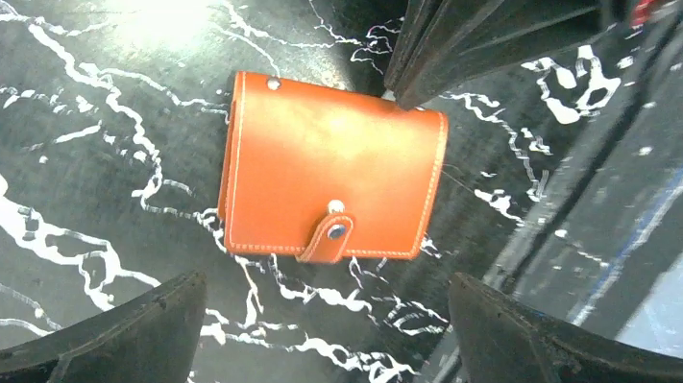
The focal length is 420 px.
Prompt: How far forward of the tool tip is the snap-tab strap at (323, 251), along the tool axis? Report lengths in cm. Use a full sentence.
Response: The forward distance from the fingertips along the gripper's pointing direction to the snap-tab strap at (323, 251) is 4.3 cm.

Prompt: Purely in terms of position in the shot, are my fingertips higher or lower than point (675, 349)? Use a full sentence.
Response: The fingertips are higher in the shot.

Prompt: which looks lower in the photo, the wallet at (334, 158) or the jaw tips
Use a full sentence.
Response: In the photo, the jaw tips appear lower than the wallet at (334, 158).

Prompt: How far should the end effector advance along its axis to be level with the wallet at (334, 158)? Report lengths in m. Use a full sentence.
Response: The wallet at (334, 158) lies ahead of the gripper tips, along the gripper axis, by 0.068 m.

